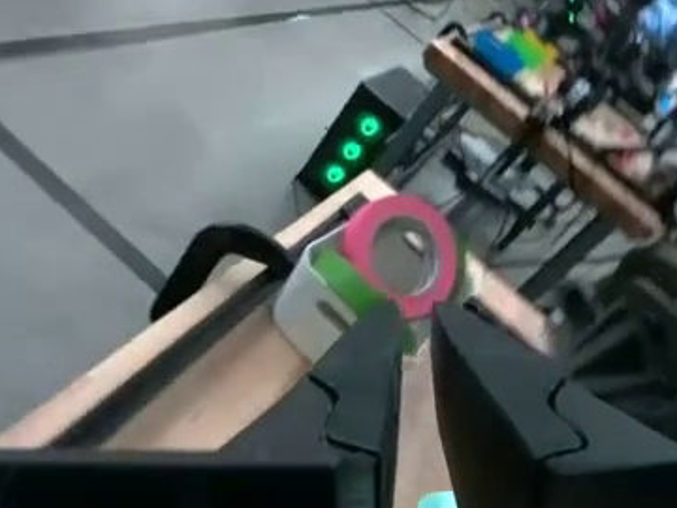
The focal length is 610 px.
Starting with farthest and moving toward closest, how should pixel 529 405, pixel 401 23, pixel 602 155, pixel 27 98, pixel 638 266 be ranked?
1. pixel 401 23
2. pixel 27 98
3. pixel 602 155
4. pixel 638 266
5. pixel 529 405

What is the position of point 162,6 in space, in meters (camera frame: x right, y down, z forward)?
(-0.866, -1.222, 2.995)

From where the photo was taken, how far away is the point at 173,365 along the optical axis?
479mm

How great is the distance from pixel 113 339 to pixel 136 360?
3.825 feet

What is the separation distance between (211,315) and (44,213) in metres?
1.371

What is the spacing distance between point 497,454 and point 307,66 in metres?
3.553

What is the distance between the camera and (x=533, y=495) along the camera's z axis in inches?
2.38

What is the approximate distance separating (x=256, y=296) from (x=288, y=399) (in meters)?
0.512

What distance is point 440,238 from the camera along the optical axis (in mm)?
624

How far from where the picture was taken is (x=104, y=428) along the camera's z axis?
41.5 centimetres

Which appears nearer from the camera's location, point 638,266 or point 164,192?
point 638,266

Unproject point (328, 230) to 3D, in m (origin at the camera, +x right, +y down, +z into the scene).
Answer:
(-0.011, -0.028, 0.713)

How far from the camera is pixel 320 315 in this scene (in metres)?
0.541

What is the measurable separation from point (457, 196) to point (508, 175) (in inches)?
10.27

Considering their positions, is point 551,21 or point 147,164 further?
point 551,21

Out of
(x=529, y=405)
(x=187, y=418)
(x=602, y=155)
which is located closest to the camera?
(x=529, y=405)

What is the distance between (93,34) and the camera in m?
2.488

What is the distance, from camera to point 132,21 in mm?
2738

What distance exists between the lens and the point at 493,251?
2.735 meters

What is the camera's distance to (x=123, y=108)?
2.238 metres

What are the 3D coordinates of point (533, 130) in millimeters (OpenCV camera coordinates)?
(576, -364, 1767)

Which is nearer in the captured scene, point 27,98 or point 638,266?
point 638,266

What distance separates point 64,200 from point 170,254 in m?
0.332
